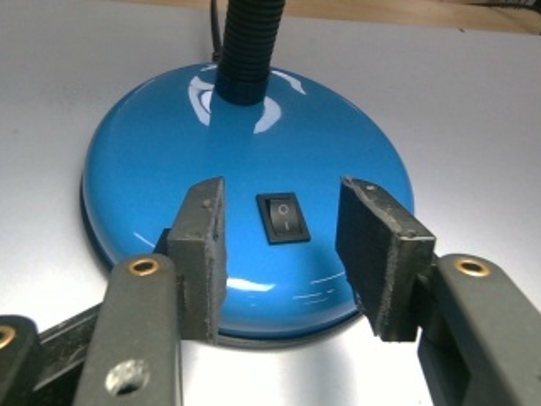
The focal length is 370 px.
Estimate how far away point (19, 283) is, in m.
0.13
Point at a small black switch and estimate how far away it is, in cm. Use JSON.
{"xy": [281, 213], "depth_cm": 13.3}
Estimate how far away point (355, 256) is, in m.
0.09
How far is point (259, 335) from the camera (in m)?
0.12
